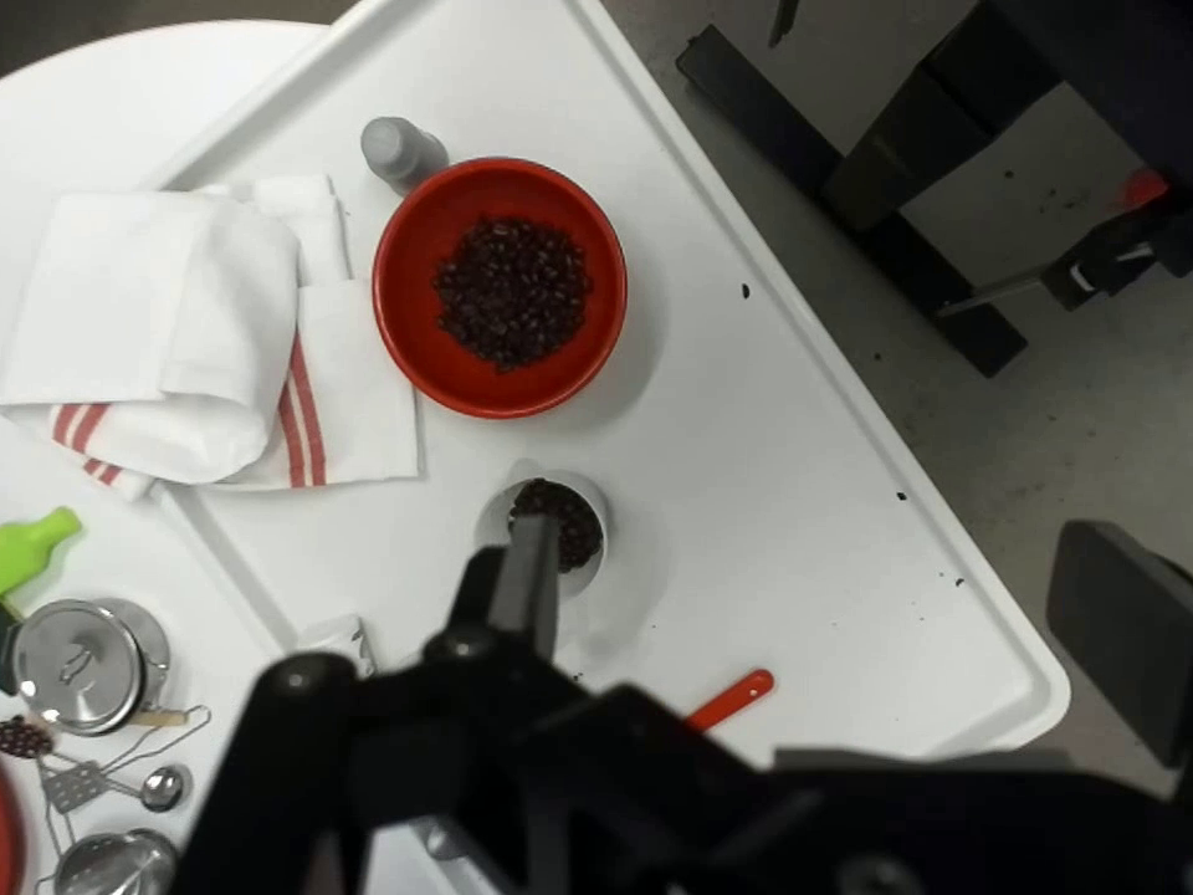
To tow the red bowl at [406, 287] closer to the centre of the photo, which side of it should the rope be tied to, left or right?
right
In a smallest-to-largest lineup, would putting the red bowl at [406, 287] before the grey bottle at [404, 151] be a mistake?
yes
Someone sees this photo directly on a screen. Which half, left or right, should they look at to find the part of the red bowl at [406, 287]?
left
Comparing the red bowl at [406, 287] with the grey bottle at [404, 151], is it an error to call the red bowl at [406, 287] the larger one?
no
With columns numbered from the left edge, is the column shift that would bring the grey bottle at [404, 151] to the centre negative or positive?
positive
